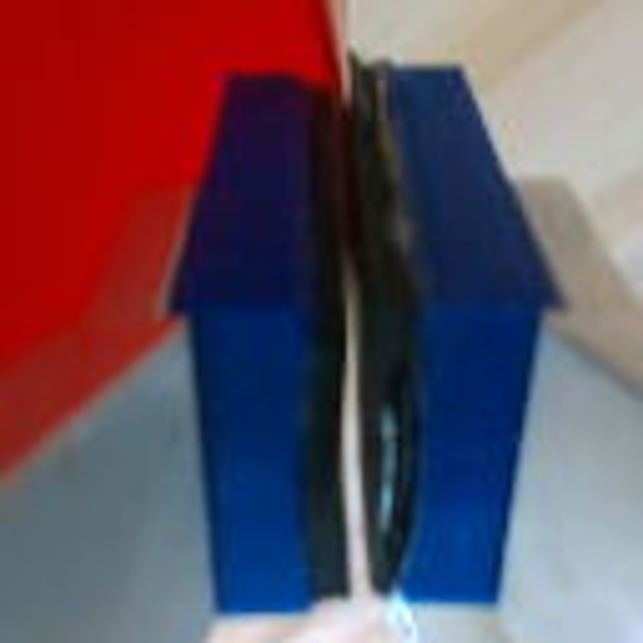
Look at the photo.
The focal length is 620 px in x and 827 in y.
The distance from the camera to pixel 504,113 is 252 mm.
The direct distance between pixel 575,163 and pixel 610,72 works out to 32 mm.
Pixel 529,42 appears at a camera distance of 238 mm.
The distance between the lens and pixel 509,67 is 242 mm.
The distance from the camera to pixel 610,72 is 252 mm.
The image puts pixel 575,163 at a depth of 274 mm.
